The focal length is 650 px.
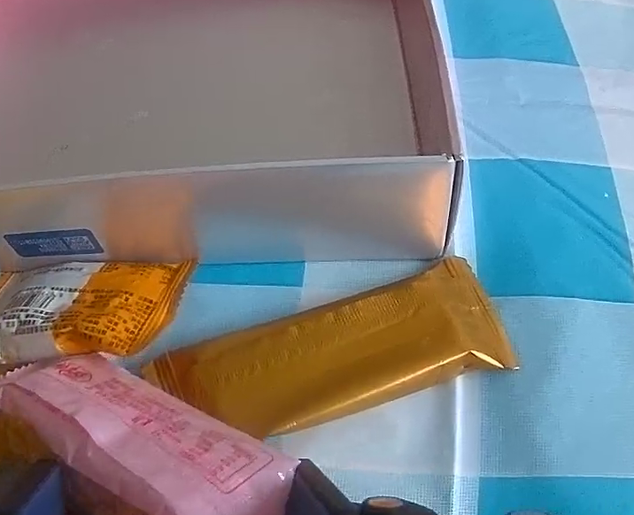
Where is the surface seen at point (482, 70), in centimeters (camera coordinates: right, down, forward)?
(7.0, -7.6, 25.7)

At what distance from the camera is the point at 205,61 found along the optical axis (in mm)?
273

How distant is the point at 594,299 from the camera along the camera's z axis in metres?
0.196

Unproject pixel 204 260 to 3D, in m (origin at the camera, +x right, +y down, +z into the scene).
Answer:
(-0.036, 0.001, 0.209)

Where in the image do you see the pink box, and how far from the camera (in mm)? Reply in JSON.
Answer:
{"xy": [431, 58], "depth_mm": 202}

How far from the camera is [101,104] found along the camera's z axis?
10.40 inches

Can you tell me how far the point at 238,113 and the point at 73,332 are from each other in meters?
0.113

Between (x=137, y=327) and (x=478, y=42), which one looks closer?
(x=137, y=327)

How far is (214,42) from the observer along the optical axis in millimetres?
280

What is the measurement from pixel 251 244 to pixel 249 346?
34 mm

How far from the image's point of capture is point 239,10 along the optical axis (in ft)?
0.957

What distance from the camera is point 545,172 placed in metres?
0.225

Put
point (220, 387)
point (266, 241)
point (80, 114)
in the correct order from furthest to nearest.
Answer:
1. point (80, 114)
2. point (266, 241)
3. point (220, 387)

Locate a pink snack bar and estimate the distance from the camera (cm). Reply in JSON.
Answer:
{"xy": [152, 457], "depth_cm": 12.2}

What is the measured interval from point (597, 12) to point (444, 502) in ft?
0.775

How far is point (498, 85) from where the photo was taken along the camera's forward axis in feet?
0.827

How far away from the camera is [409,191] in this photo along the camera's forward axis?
0.182m

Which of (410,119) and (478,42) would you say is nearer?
(410,119)

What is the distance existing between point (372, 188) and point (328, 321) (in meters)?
0.040
